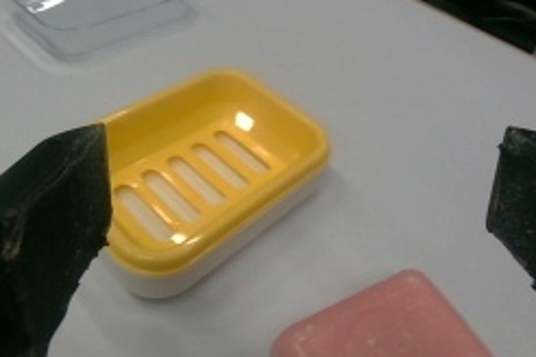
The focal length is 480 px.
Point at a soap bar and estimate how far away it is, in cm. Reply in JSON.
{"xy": [388, 342], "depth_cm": 18.3}
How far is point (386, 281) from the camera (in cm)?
20.7
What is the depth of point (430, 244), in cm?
26.0
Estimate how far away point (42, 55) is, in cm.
33.9
